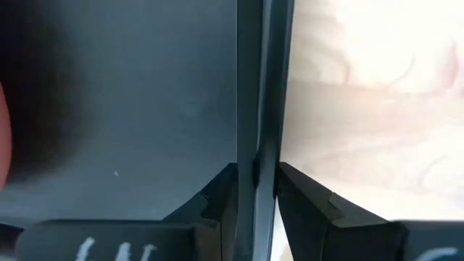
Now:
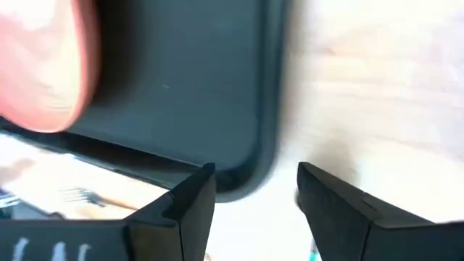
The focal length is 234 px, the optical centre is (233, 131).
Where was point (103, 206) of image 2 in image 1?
out of view
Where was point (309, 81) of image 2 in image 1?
hidden
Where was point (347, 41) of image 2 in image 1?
[334, 167]
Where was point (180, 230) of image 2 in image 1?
on the gripper
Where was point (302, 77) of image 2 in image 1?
hidden
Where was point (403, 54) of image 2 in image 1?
[391, 186]
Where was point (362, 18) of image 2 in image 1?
[351, 149]
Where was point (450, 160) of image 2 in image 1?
out of view
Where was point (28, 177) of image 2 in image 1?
out of view
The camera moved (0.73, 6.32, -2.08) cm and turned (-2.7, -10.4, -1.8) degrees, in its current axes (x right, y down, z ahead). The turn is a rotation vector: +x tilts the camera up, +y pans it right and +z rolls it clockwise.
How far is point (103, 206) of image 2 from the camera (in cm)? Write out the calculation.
Match in image 1: out of view, so can't triangulate
Estimated depth ≈ 35.1 cm
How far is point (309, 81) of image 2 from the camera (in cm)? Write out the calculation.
Match in image 1: hidden, so can't triangulate
Estimated depth ≈ 14.4 cm
